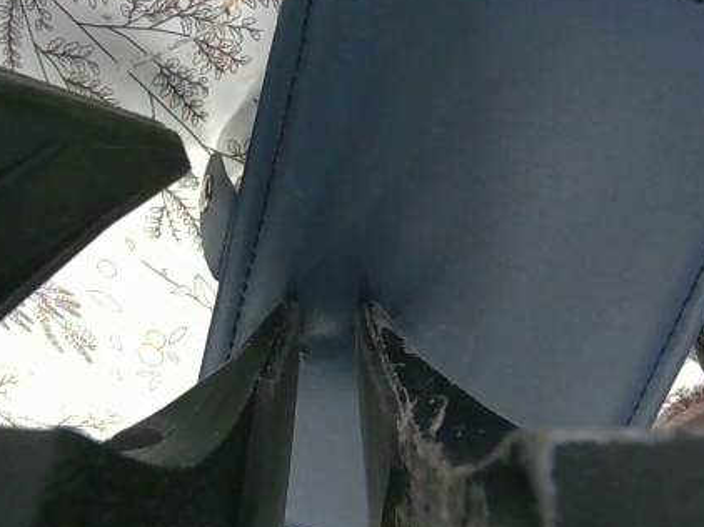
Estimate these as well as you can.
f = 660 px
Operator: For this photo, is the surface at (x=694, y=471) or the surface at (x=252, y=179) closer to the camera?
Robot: surface at (x=694, y=471)
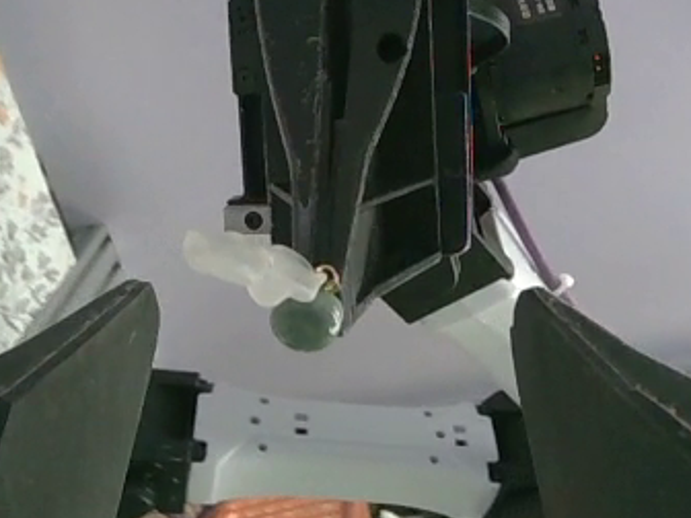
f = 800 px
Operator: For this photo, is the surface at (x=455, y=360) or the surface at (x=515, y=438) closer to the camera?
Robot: surface at (x=515, y=438)
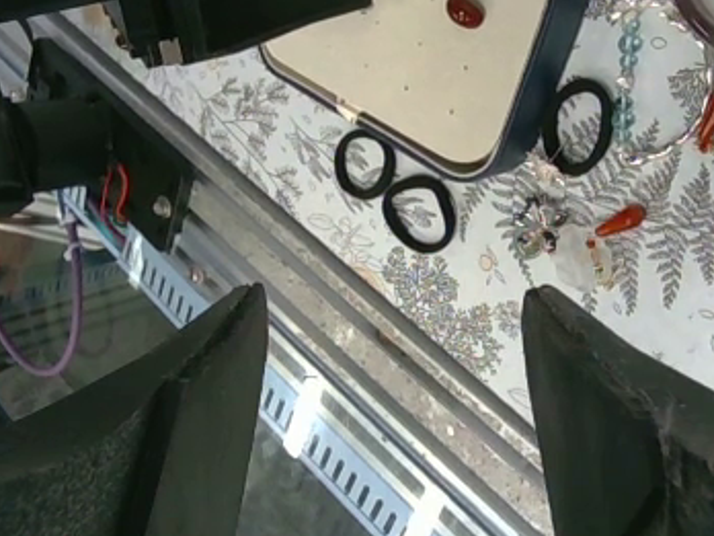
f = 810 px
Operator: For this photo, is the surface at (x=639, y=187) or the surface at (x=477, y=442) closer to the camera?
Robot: surface at (x=639, y=187)
